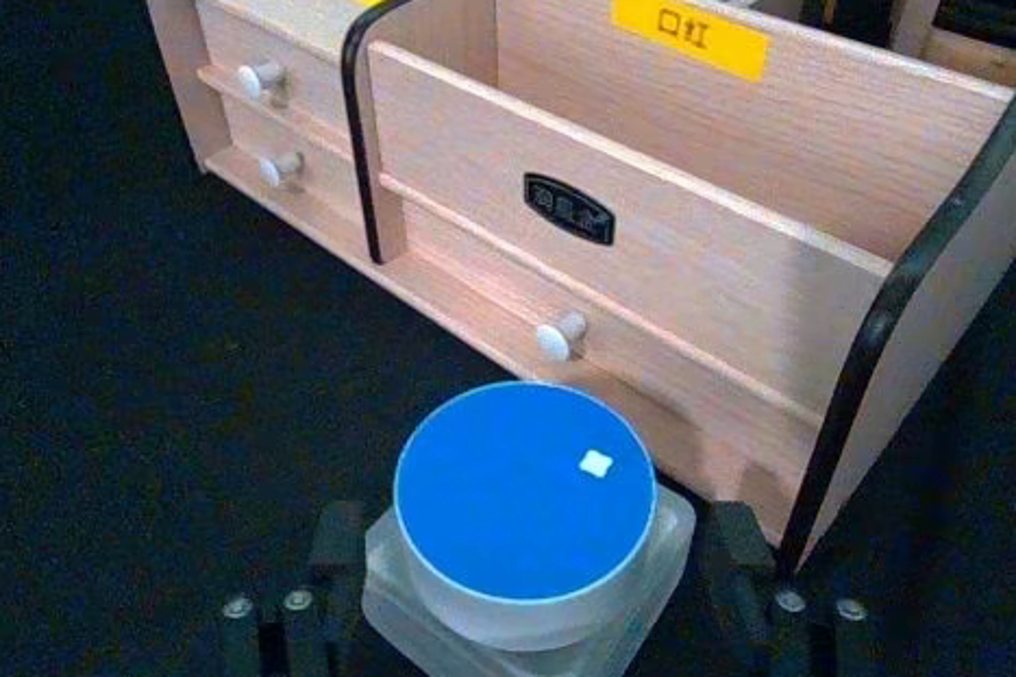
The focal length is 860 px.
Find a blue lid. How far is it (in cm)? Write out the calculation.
Location: (525, 479)
Edge pixels: (397, 491), (655, 491)
Apparent span = 655 - 397 = 258 px
True span ≈ 5.2 cm
Distance from the camera = focal length · true span / apparent span = 860 · 5.2 / 258 = 17.3 cm
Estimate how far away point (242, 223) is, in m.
0.336
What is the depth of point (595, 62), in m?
0.269
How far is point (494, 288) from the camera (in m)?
0.280
